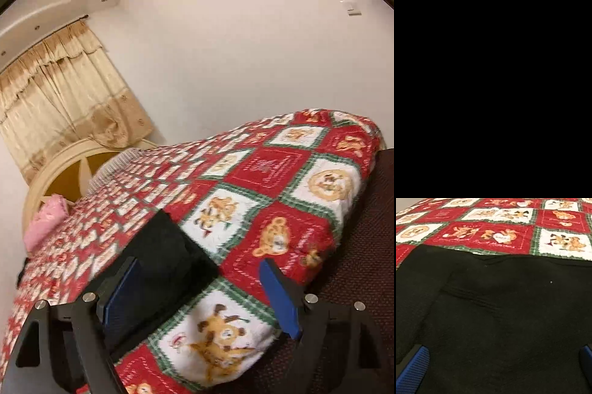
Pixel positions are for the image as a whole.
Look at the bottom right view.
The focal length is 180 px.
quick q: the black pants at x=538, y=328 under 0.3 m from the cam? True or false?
True
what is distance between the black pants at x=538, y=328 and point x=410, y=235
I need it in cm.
28.8 cm
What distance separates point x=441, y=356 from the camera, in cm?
10.6 cm
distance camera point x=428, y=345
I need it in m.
0.113 m
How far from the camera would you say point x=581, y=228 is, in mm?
262 mm
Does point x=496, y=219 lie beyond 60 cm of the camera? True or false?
False
